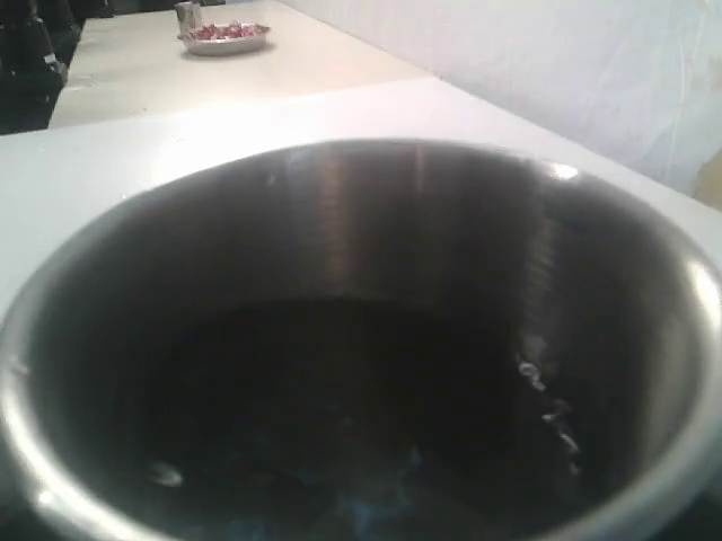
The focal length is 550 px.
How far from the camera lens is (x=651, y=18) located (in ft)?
2.10

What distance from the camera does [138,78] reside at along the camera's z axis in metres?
1.19

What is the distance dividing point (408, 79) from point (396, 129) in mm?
303

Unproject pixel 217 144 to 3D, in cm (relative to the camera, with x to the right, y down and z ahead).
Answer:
(-21.0, -14.9, 82.0)

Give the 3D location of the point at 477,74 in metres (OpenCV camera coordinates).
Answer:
(0.209, -0.303, 0.987)

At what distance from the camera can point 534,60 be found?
0.84 meters

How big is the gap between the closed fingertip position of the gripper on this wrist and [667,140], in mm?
654

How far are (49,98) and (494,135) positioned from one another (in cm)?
82.2

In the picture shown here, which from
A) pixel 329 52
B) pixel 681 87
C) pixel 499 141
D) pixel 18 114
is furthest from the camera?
pixel 329 52

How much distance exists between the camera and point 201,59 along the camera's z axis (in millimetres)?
1360

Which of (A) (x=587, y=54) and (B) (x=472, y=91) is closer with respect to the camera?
(A) (x=587, y=54)

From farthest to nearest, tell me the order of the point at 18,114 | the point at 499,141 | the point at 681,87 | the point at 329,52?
1. the point at 329,52
2. the point at 18,114
3. the point at 499,141
4. the point at 681,87

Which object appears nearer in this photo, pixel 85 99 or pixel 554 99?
pixel 554 99

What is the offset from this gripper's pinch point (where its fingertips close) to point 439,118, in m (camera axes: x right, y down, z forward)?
(0.125, -0.235, 0.763)

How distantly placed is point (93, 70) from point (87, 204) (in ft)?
2.45

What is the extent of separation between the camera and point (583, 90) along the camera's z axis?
758 mm

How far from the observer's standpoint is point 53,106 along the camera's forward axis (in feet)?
3.29

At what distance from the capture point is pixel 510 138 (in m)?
0.79

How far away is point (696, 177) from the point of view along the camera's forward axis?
0.62 metres

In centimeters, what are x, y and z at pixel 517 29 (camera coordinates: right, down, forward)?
(24.3, -33.4, 86.4)

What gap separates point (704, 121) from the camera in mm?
600

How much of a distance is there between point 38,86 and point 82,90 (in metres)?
0.08

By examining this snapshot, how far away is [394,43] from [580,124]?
62.5 centimetres

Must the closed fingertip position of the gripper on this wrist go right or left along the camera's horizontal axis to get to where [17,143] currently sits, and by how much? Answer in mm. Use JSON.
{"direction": "left", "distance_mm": 510}

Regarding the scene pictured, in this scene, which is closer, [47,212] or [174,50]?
[47,212]

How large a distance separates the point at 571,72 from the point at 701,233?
33.5 cm
